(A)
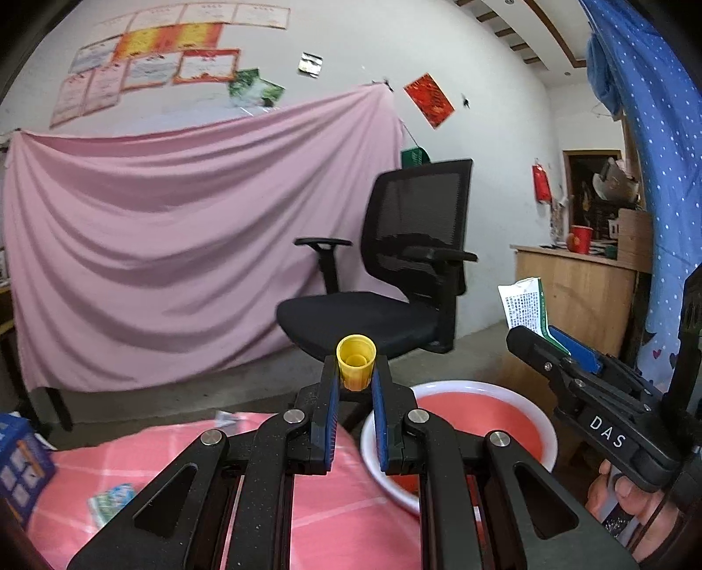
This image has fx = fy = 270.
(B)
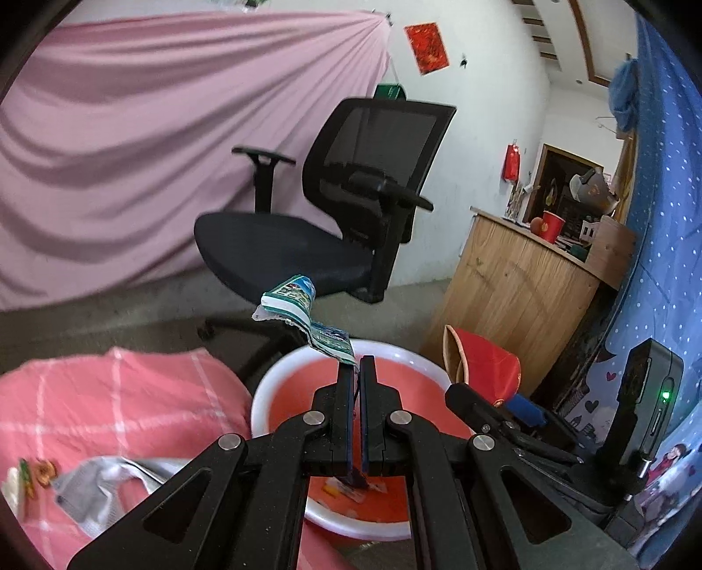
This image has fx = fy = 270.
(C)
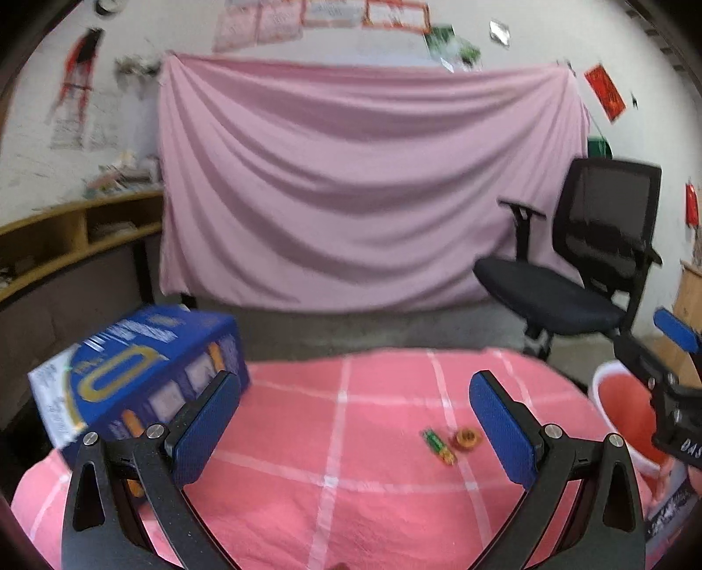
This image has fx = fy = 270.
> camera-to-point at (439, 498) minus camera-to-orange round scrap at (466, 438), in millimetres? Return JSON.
{"estimate_mm": -54}
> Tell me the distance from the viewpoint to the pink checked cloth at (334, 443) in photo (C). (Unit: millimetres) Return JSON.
{"estimate_mm": 182}
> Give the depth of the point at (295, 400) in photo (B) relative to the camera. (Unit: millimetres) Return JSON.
{"estimate_mm": 314}
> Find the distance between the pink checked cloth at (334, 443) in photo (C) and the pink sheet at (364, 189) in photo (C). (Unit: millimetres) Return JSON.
{"estimate_mm": 848}
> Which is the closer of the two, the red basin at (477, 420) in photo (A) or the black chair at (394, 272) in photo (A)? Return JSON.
{"estimate": "red basin"}
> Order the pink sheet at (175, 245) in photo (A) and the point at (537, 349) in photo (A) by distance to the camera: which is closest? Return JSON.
{"estimate": "point at (537, 349) in photo (A)"}
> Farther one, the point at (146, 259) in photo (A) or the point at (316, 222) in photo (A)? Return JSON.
{"estimate": "point at (316, 222) in photo (A)"}
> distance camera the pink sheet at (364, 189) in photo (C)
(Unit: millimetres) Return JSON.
{"estimate_mm": 878}
